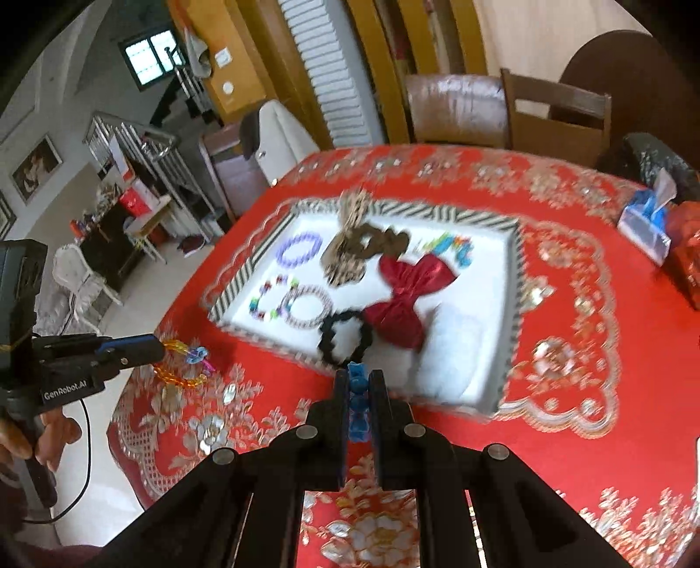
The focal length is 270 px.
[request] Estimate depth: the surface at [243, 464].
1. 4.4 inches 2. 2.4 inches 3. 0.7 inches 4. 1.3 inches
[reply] 2.
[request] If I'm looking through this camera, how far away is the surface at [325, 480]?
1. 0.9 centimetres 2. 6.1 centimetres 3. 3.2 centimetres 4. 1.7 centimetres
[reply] 2.
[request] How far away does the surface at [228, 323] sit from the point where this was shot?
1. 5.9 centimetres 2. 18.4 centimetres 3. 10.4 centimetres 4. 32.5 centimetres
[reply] 4.
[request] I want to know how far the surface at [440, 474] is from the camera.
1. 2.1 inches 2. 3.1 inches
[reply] 1.
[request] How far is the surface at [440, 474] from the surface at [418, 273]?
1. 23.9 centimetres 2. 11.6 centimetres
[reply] 1.
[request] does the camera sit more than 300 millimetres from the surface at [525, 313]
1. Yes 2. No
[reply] 2.
